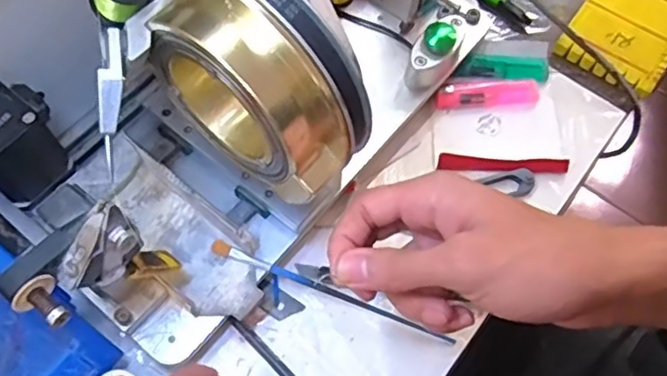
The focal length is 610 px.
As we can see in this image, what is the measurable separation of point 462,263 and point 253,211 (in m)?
0.18

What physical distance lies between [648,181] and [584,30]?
0.79 m

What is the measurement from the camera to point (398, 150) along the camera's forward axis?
1.470 feet

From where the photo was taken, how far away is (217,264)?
384mm

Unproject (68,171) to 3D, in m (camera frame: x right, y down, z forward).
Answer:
(-0.163, -0.010, 0.376)

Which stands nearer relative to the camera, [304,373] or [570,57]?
[304,373]

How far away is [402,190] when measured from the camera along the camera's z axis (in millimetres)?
288

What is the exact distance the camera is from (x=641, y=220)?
1140 mm

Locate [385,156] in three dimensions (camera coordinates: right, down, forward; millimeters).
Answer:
(38, -23, 443)

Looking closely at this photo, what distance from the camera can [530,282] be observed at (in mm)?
248

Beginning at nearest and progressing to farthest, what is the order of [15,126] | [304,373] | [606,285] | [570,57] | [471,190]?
[606,285]
[471,190]
[15,126]
[304,373]
[570,57]

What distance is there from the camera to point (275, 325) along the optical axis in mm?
392

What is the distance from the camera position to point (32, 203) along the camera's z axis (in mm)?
363

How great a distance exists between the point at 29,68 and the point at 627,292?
0.35 meters

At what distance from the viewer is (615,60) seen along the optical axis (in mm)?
476

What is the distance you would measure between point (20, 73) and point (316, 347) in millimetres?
249

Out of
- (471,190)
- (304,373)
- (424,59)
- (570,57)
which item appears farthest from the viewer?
(570,57)

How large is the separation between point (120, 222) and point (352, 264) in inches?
4.17

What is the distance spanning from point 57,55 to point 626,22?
423 millimetres

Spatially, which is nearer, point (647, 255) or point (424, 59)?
point (647, 255)

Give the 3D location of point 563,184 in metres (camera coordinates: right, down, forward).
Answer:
(0.166, -0.002, 0.441)

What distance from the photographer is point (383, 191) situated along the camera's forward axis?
29.4 cm
